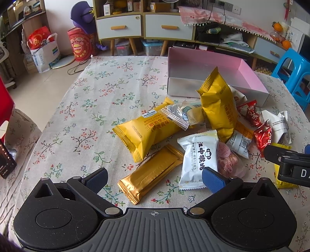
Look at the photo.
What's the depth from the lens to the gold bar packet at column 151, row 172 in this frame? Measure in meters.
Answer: Roughly 0.196 meters from the viewpoint.
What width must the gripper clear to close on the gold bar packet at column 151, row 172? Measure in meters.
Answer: About 0.034 meters, judging by the image.
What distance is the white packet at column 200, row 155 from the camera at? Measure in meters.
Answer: Estimated at 0.190 meters.
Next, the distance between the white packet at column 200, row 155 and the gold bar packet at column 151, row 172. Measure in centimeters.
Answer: About 7.1 centimeters, straight-line.
